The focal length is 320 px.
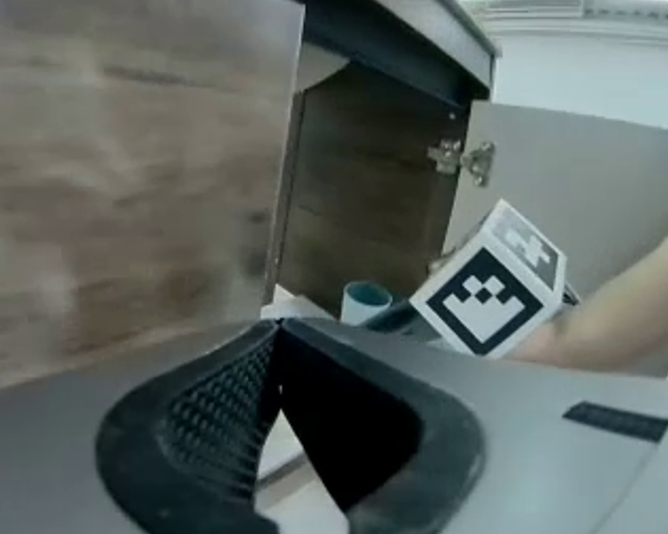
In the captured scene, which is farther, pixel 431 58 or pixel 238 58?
pixel 431 58

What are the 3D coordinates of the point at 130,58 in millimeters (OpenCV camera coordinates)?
(-83, -83, 94)

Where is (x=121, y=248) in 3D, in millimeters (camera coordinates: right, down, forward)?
(-98, -4, 131)

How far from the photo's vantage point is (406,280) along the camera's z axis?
58.5 centimetres

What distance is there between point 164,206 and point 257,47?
0.098 meters

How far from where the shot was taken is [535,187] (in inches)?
15.15

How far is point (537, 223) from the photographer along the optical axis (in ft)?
1.299

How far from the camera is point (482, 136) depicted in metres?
0.410

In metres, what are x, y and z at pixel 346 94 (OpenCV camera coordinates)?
(0.035, -0.334, 0.569)

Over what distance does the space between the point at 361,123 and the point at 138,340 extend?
1.761 ft

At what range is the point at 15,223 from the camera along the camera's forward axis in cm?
9.0

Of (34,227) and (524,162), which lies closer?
(34,227)

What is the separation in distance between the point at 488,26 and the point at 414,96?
4803mm

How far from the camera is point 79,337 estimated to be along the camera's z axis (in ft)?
0.436

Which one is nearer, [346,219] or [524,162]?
[524,162]

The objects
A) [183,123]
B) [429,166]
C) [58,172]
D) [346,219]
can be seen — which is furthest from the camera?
[346,219]

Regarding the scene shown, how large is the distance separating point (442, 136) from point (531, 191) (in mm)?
160

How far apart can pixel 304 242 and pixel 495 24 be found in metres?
4.889

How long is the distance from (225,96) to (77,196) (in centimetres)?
8.6

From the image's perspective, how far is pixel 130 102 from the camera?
104mm

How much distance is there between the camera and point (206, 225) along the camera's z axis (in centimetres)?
16.1

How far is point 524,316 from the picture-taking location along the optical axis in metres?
0.184

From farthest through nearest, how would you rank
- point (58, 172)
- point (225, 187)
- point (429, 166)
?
point (429, 166)
point (225, 187)
point (58, 172)
